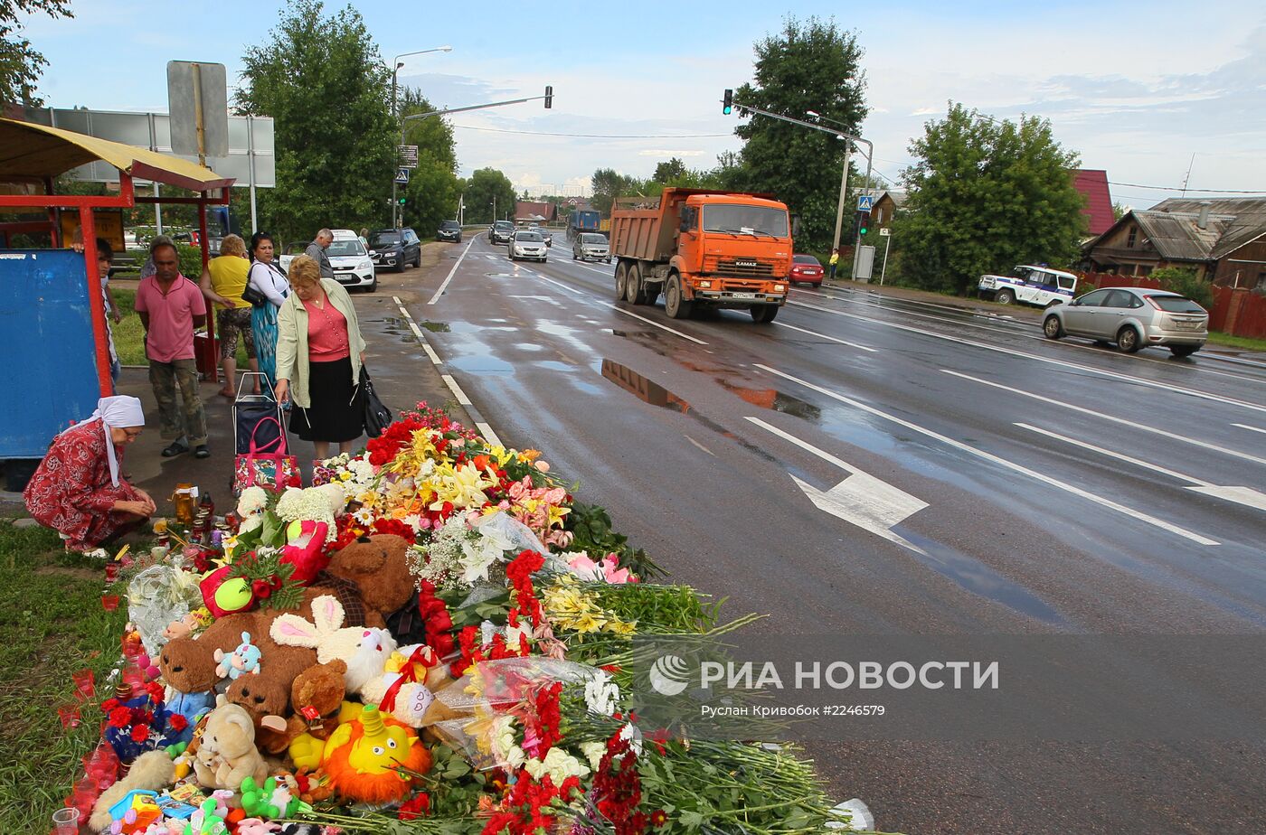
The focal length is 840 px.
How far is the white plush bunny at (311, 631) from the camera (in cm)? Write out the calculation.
Edge pixels: (276, 643), (343, 608)
Physical size ≈ 28.8 cm
Size in pixels = √((343 - 276)² + (643 - 608)²) = 76 px
Distance from the camera = focal length · physical size / size in pixels = 840 · 28.8 / 76 = 318.3 cm
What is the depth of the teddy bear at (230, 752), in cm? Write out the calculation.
Edge pixels: (230, 703), (230, 790)
Physical size ≈ 29.8 cm
Size in pixels = 790 - 703 = 87 px
Distance from the camera = focal length · physical size / size in pixels = 840 · 29.8 / 87 = 287.7 cm
